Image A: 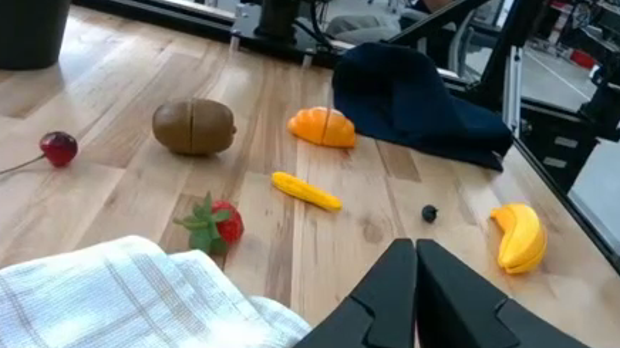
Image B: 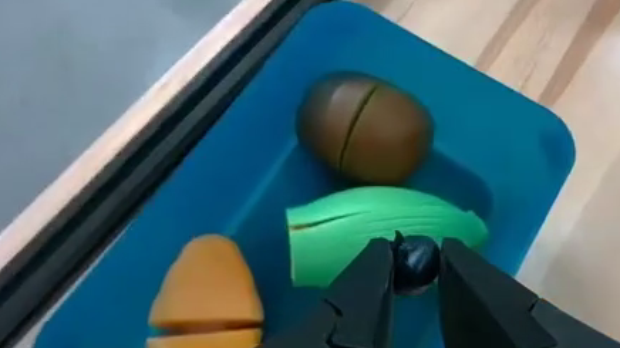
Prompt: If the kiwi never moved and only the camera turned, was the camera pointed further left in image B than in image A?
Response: Yes.

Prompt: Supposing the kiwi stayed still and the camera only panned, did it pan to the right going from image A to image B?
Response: No.

